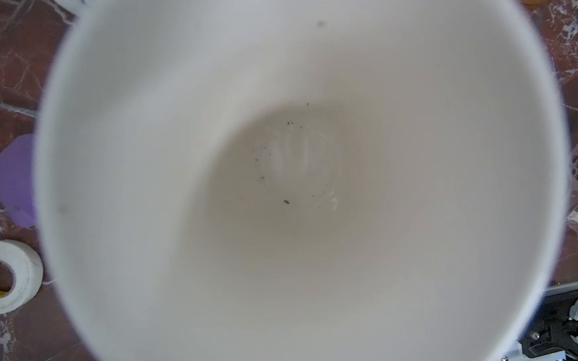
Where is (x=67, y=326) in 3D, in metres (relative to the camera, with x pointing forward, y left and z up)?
(0.268, 0.253, -0.156)

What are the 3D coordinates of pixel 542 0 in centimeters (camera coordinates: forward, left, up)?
(28.0, -33.6, 22.3)

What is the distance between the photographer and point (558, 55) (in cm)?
29.7

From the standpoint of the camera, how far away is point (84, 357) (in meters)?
0.272

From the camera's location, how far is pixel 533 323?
0.303 meters

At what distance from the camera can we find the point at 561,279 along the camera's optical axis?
1.007 feet

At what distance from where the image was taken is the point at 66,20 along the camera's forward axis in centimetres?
25.1

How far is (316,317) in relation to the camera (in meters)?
0.049

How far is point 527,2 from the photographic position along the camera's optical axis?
279 mm

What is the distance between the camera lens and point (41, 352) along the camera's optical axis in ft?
0.880

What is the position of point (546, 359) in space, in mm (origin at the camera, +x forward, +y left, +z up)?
(315, -372, -241)

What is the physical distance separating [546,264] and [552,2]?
0.480 meters

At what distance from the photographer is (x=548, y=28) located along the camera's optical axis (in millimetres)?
294

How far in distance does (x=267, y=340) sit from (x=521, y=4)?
46.4 cm
